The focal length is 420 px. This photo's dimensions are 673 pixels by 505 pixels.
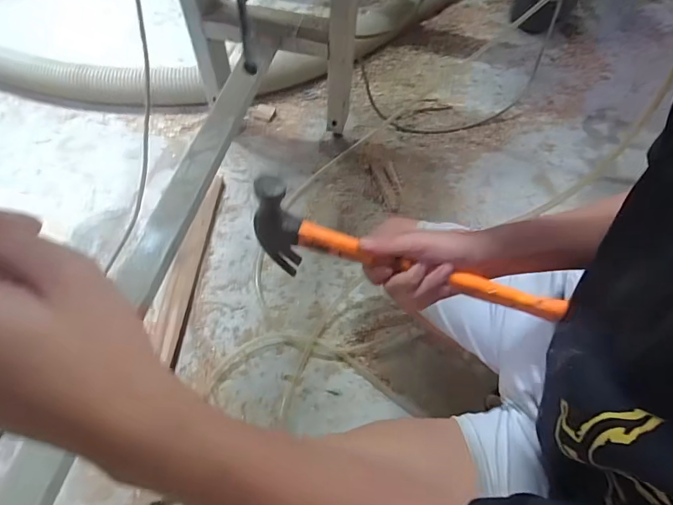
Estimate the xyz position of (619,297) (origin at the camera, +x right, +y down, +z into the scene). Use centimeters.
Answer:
(21.3, 3.4, 31.0)

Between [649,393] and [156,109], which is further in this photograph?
[156,109]

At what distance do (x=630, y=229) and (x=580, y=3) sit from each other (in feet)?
4.493

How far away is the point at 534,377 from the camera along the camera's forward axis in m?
0.488

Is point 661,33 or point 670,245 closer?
point 670,245

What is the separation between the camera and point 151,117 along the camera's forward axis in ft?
3.659

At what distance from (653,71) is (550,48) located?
0.985 ft

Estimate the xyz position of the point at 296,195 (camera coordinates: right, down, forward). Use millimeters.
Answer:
(-93, -135, 991)

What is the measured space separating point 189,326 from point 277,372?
0.662ft

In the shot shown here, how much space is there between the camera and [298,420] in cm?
76.8

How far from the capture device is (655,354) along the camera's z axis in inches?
9.44

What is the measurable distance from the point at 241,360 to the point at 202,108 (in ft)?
2.293

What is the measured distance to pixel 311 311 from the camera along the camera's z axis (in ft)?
2.819

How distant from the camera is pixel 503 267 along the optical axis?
42.2cm

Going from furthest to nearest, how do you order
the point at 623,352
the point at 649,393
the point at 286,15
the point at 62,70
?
the point at 62,70 > the point at 286,15 > the point at 623,352 > the point at 649,393

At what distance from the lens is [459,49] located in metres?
1.254

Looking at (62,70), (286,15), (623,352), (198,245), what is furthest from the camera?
(62,70)

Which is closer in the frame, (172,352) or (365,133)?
(172,352)

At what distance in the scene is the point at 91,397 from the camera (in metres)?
0.185

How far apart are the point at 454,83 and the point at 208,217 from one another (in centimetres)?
77.8

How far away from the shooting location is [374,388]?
0.789m

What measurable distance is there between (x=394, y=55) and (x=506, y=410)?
3.497 ft

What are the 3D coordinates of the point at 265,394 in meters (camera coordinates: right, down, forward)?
(-0.129, 0.259, 0.785)
